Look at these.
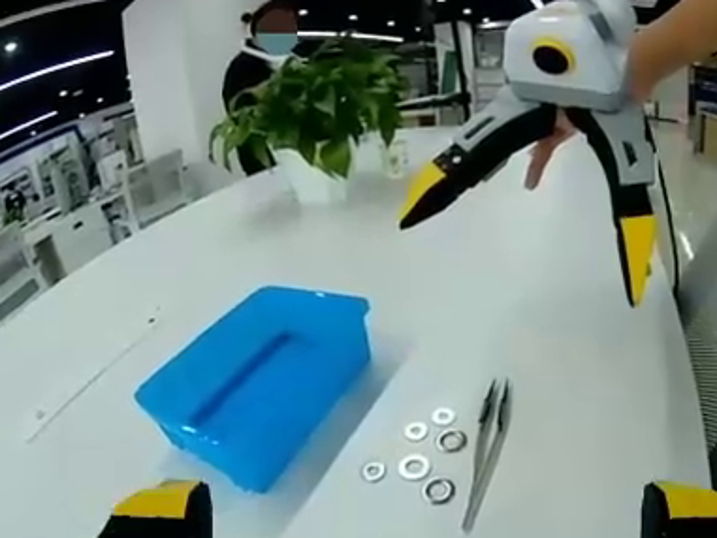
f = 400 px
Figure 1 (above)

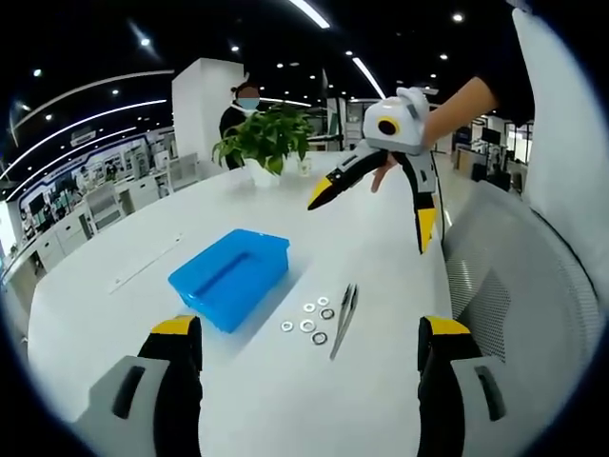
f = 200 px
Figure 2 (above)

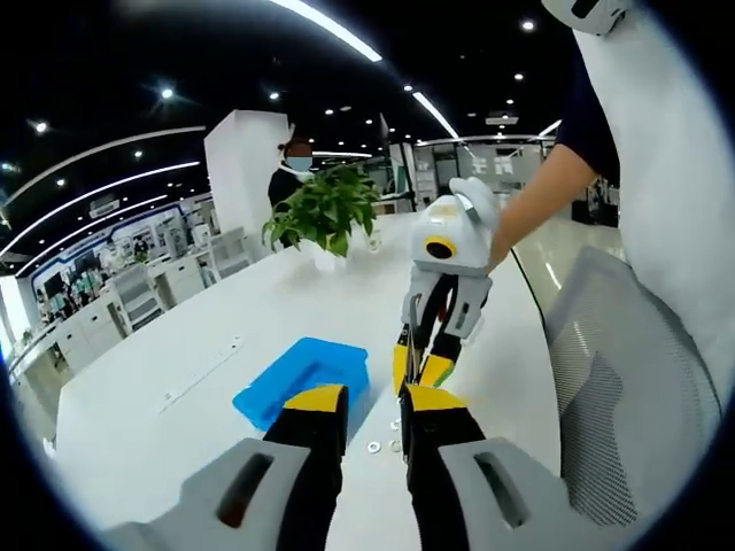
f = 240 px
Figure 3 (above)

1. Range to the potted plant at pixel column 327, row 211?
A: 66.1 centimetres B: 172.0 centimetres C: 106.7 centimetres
A
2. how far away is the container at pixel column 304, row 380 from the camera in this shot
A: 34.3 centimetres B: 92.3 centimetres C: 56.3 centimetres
A
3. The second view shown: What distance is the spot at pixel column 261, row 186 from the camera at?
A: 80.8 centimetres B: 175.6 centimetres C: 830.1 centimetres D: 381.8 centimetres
A
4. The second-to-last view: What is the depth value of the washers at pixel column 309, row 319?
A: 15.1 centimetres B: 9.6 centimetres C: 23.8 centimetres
C
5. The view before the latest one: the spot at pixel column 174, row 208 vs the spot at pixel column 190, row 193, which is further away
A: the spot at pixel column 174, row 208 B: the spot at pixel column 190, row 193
B
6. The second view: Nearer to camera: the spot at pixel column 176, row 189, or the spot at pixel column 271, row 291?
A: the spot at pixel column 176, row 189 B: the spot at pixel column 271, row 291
B
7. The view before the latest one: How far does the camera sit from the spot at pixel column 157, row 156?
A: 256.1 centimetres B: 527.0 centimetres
A
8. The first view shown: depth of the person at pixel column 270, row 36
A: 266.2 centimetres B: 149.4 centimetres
B
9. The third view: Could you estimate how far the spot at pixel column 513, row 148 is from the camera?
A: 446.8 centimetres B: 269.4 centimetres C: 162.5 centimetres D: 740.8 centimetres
A
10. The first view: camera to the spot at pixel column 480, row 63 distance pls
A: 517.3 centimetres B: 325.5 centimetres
A
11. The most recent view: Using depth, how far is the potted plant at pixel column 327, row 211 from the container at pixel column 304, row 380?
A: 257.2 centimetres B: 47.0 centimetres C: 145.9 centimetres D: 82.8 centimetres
B
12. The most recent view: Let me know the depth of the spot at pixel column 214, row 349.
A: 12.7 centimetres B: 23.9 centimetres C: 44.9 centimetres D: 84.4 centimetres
C
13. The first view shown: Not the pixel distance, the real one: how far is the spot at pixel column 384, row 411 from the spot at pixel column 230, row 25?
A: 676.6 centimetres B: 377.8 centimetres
B
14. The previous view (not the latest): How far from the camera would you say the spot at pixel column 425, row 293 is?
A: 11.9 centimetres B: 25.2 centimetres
B
